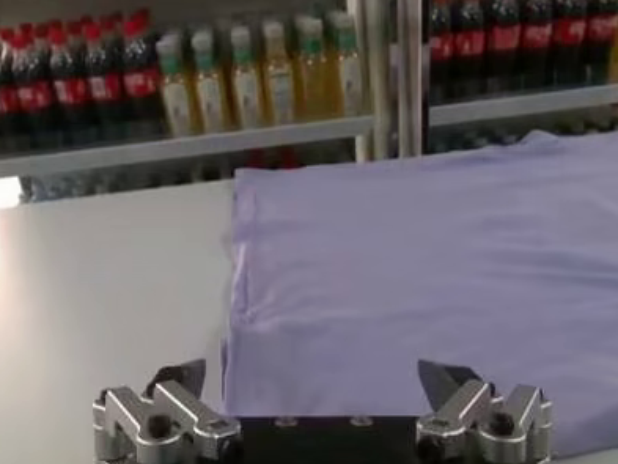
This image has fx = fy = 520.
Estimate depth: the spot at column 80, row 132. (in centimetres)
106.4 cm
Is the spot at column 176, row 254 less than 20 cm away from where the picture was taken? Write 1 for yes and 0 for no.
0
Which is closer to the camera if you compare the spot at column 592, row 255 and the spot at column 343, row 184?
The spot at column 592, row 255
